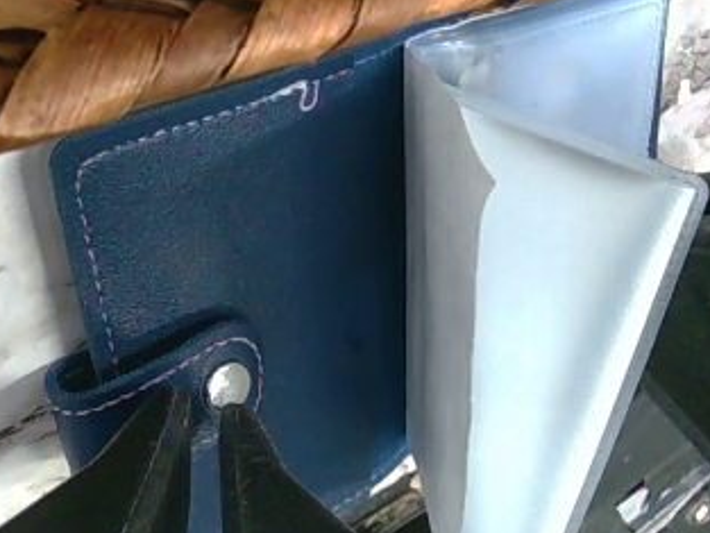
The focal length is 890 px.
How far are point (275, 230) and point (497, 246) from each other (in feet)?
0.13

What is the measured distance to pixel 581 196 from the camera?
0.458ft

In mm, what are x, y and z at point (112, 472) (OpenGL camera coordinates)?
(-29, -25, -103)

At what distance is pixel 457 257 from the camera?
0.525 ft

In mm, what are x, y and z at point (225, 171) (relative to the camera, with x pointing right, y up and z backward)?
(-22, 16, -151)

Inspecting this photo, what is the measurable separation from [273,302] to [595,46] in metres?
0.09

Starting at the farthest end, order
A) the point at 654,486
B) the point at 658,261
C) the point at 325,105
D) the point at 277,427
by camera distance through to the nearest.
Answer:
the point at 654,486 → the point at 277,427 → the point at 325,105 → the point at 658,261

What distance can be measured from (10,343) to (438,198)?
80 millimetres

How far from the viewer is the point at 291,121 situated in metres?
0.16

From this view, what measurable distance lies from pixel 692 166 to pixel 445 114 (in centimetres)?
13.0

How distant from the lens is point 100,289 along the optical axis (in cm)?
14.1

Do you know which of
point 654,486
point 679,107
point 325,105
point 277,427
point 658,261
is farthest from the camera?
point 654,486

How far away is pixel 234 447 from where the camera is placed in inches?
4.54

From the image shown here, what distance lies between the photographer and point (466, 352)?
6.32 inches

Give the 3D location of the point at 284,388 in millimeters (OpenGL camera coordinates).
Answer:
(-15, -25, -181)

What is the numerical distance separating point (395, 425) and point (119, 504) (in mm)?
125

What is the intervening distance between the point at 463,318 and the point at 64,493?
0.08 m

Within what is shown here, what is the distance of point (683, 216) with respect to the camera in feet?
0.44

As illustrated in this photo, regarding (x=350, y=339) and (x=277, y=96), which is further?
(x=350, y=339)

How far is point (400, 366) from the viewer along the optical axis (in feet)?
0.67

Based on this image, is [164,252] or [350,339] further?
[350,339]

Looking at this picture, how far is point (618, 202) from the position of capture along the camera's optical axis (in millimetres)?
137
